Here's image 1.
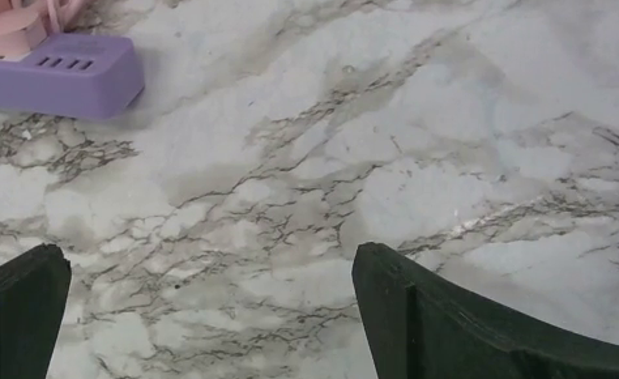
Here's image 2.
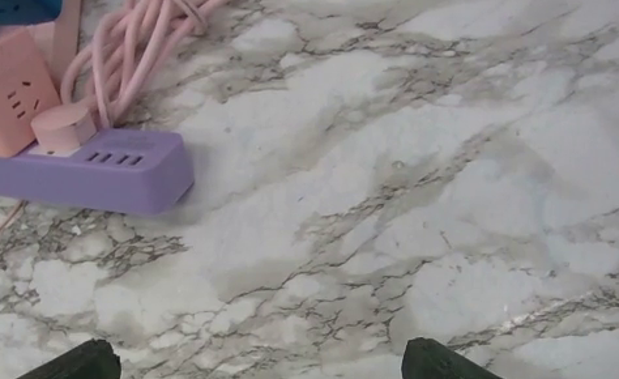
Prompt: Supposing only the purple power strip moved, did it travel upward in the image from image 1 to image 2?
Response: no

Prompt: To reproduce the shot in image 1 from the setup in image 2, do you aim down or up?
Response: down

